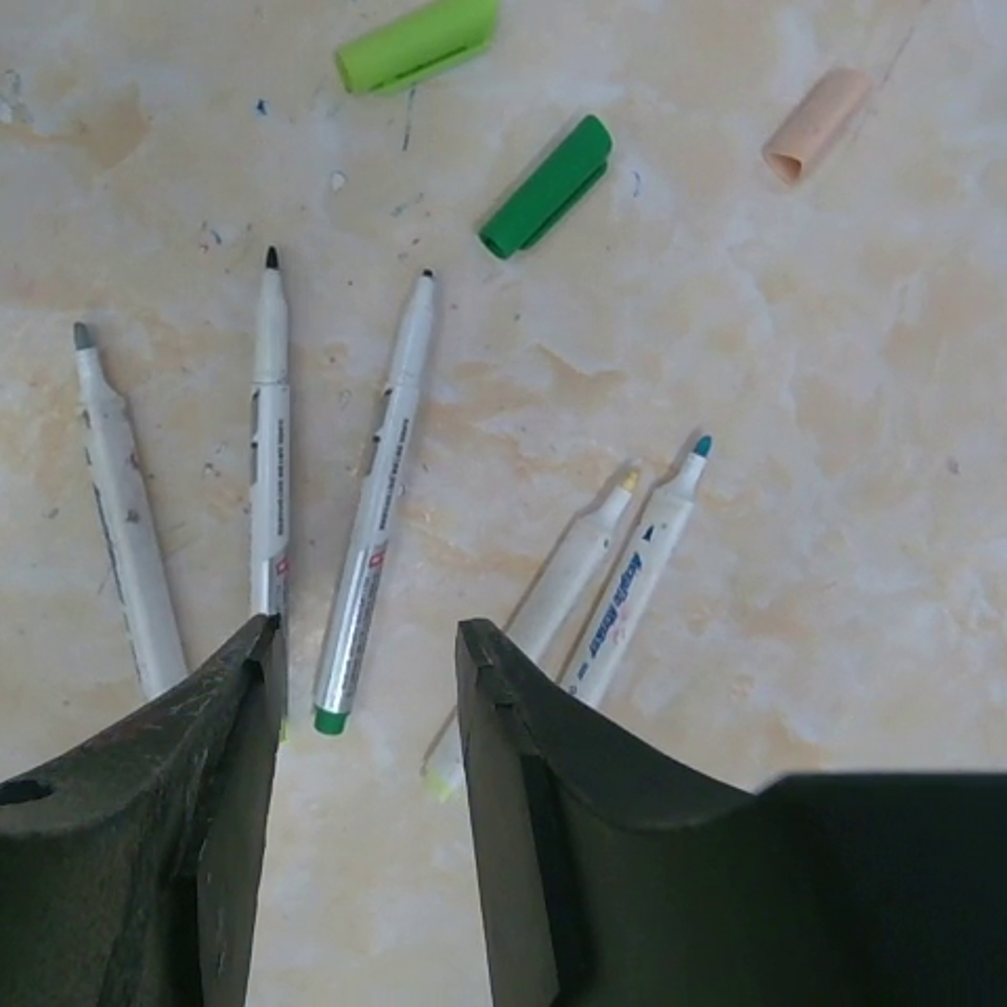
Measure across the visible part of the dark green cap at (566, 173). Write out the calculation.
Real size ≈ 4.3 cm
Edges: (491, 252), (607, 131)
Size in pixels = sqrt((607 - 491)^2 + (252 - 131)^2) = 168 px
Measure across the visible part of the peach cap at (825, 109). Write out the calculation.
Real size ≈ 3.4 cm
Edges: (777, 172), (857, 69)
Size in pixels = sqrt((857 - 777)^2 + (172 - 69)^2) = 130 px
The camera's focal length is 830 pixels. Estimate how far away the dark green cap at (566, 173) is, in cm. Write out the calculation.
Distance from the camera = focal length * real size / size in pixels = 830 * 4.3 / 168 = 21.2 cm
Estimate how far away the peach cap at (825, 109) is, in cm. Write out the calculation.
Distance from the camera = focal length * real size / size in pixels = 830 * 3.4 / 130 = 21.7 cm
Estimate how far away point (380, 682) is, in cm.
24.2
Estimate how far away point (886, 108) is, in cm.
23.5
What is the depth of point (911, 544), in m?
0.264
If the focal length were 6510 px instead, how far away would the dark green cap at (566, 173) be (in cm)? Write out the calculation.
Distance from the camera = focal length * real size / size in pixels = 6510 * 4.3 / 168 = 166.6 cm
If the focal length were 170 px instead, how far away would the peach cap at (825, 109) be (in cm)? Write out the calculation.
Distance from the camera = focal length * real size / size in pixels = 170 * 3.4 / 130 = 4.4 cm
